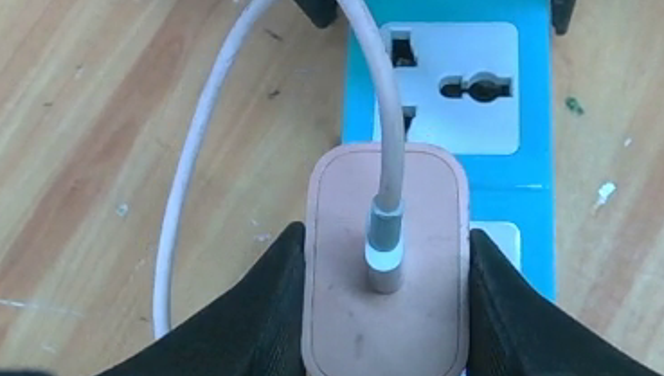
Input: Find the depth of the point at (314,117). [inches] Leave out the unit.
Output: 8.5
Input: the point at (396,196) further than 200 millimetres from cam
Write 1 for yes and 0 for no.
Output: 0
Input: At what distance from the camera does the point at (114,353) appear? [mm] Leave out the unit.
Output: 207
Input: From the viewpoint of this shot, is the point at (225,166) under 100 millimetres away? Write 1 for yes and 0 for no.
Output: 0
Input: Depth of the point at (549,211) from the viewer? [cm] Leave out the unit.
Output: 17.0
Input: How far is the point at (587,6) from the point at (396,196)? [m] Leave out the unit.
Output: 0.126
